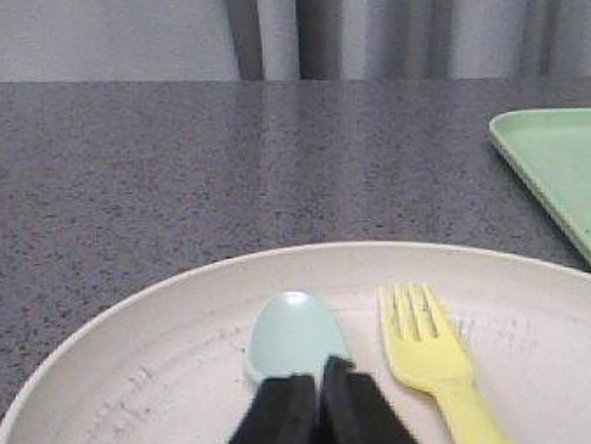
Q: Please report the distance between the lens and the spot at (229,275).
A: 28.8 centimetres
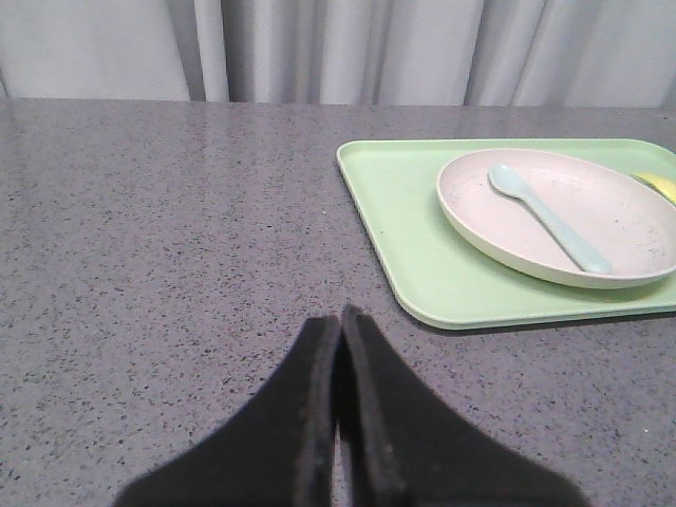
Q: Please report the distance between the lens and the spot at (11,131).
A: 51.0 centimetres
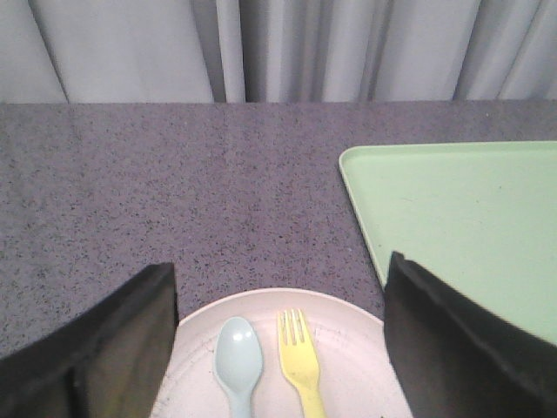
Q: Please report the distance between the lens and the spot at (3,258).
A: 36.3 centimetres
